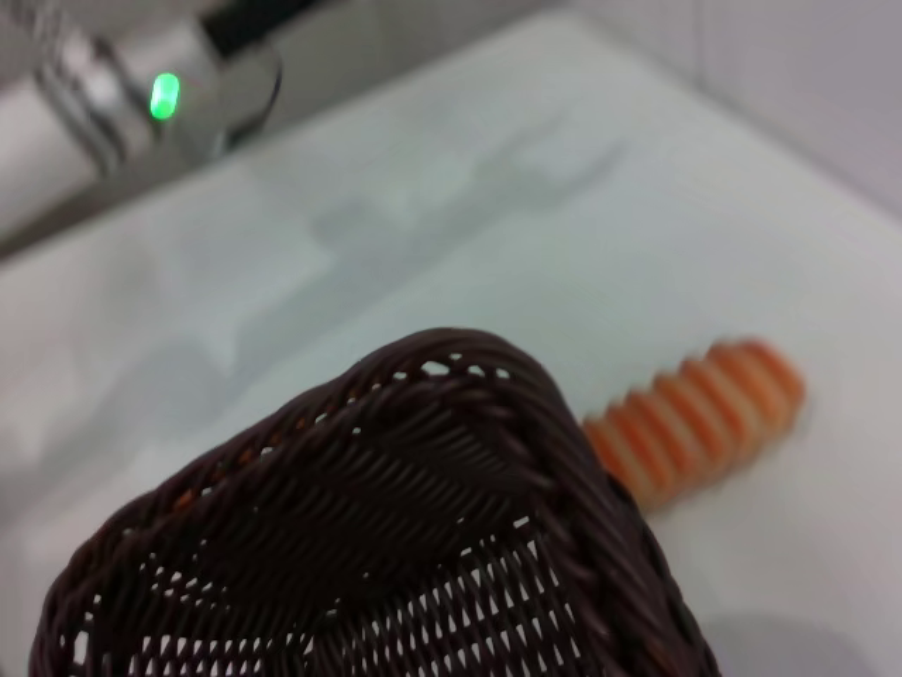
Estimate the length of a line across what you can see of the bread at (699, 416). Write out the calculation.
Actual size: about 6.0 cm
Endpoints: (673, 370), (731, 472)
Size in the image = sqrt((731 - 673)^2 + (472 - 370)^2) = 117 px
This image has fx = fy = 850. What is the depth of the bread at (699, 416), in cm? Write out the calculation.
Depth = focal length * actual size / size in the image = 850 * 6.0 / 117 = 43.6 cm
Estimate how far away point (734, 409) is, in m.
0.43
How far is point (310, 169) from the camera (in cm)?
73.2
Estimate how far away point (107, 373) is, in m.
0.62
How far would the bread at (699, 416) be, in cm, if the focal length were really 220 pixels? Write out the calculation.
Depth = focal length * actual size / size in the image = 220 * 6.0 / 117 = 11.3 cm
